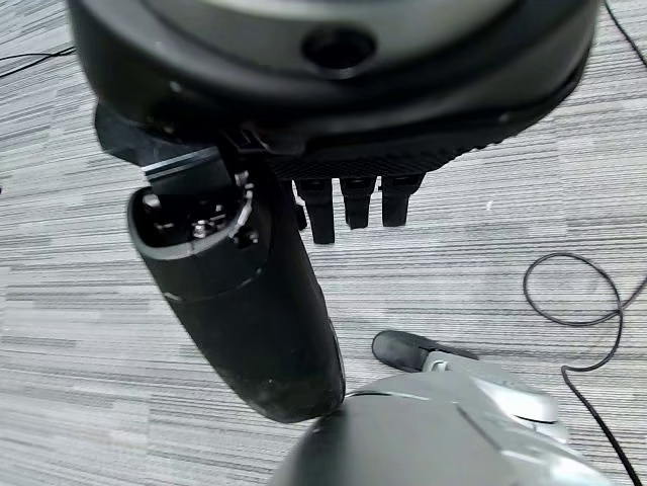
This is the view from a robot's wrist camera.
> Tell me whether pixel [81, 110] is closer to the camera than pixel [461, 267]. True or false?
false
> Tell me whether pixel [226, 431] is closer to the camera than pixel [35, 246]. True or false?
true
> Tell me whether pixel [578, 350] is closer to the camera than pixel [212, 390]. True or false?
true
